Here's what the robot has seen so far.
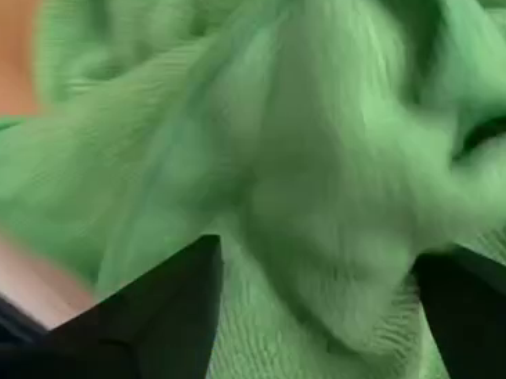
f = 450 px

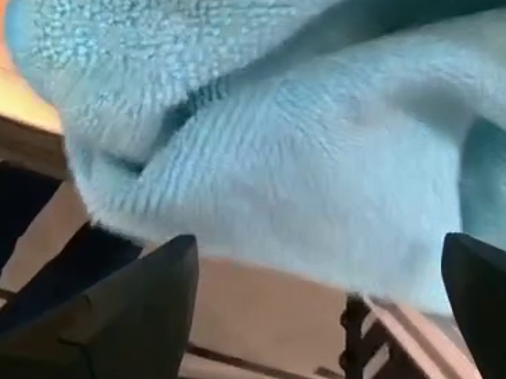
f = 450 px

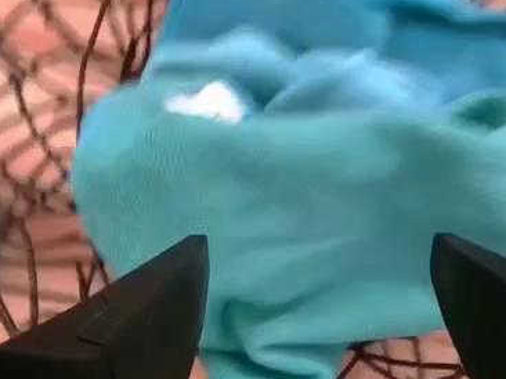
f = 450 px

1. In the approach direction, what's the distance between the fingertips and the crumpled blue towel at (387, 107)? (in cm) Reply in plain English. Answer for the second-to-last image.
About 1.6 centimeters along the axis.
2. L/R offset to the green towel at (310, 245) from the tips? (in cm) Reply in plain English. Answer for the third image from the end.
Something like 0.4 centimeters left.
